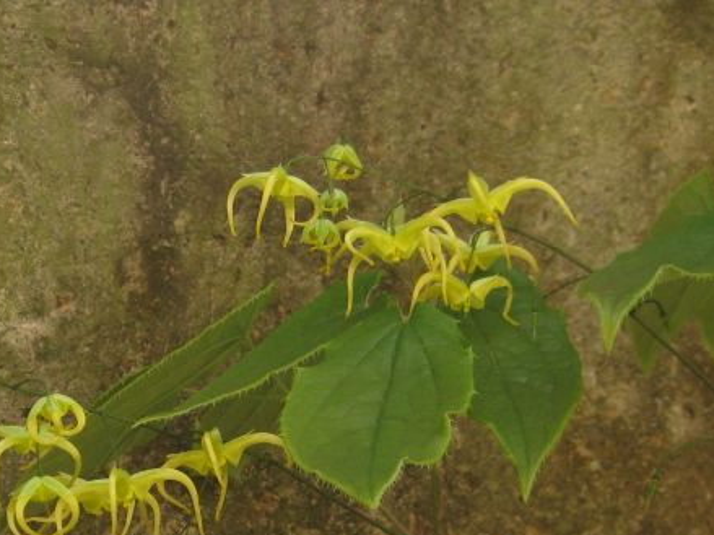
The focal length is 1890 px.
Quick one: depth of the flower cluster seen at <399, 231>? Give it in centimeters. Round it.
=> Approx. 50 centimeters
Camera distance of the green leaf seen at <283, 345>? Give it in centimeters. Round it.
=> Approx. 50 centimeters
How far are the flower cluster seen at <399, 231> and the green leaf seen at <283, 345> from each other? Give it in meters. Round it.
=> Approx. 0.04 meters
